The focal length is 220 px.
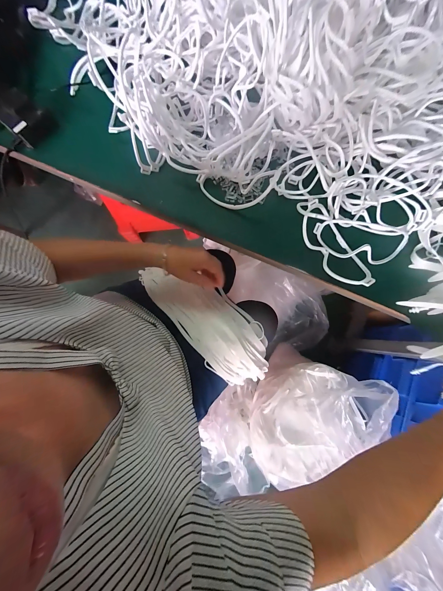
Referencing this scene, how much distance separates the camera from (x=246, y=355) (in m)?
0.48

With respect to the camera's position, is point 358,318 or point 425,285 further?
point 358,318

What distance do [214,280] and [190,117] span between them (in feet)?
1.07

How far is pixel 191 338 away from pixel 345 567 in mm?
381

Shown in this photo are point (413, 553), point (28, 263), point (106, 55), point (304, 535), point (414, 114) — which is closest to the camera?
point (304, 535)

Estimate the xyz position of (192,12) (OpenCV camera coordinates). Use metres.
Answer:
(-0.046, -0.453, 0.355)

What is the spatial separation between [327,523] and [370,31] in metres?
0.65

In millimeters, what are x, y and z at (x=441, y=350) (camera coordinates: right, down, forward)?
(373, 92, 377)

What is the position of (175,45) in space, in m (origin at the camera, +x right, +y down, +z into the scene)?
(-0.077, -0.416, 0.370)

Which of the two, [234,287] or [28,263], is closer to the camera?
[28,263]

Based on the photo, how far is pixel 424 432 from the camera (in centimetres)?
27.9

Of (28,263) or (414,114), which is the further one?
(414,114)

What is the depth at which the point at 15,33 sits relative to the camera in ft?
1.53

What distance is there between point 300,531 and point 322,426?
0.58m

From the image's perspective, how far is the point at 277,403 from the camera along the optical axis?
0.76 m

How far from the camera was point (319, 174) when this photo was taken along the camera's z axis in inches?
14.62

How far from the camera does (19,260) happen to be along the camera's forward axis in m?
0.28

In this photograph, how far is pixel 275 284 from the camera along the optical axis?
98.8cm

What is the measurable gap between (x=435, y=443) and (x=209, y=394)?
0.39m

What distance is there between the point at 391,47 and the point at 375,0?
0.234 feet

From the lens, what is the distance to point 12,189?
121.8 centimetres

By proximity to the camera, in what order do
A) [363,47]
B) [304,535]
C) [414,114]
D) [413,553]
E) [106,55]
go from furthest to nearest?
[413,553] → [106,55] → [414,114] → [363,47] → [304,535]

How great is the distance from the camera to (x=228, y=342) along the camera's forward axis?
472 millimetres
